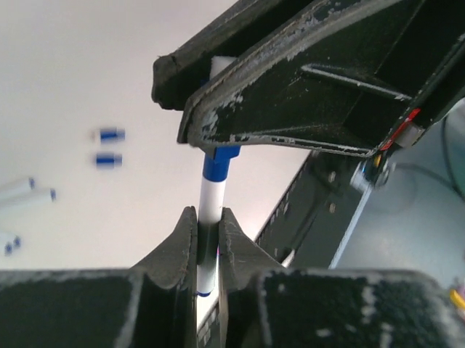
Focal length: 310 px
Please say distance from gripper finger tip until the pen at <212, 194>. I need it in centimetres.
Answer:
3 centimetres from the fingertips.
